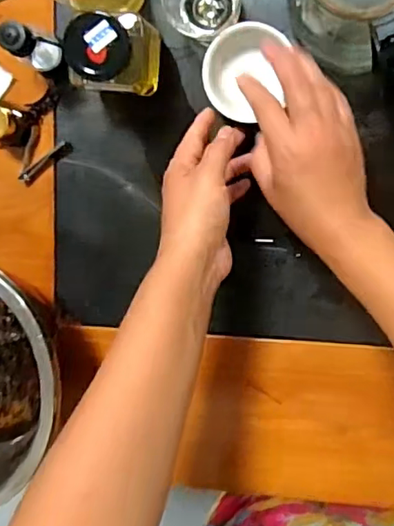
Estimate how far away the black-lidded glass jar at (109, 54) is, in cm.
50.2
